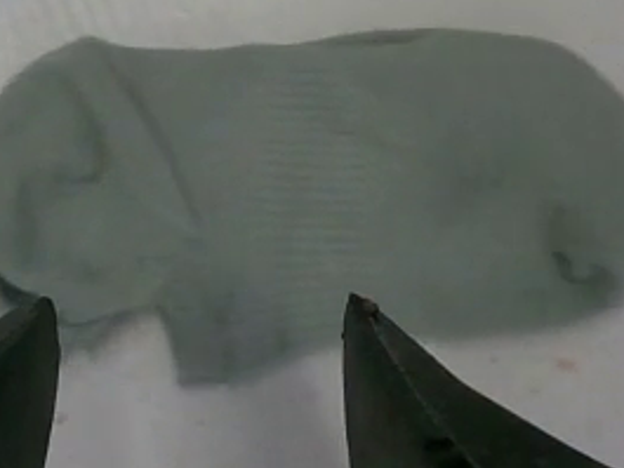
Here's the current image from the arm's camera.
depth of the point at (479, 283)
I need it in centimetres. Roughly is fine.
25
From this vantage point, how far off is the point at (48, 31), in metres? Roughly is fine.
0.22
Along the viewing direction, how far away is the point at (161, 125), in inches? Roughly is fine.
9
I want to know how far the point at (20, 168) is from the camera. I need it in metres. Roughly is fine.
0.23
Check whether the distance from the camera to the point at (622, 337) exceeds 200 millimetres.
yes
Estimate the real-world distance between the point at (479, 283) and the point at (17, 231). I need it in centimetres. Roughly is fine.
12
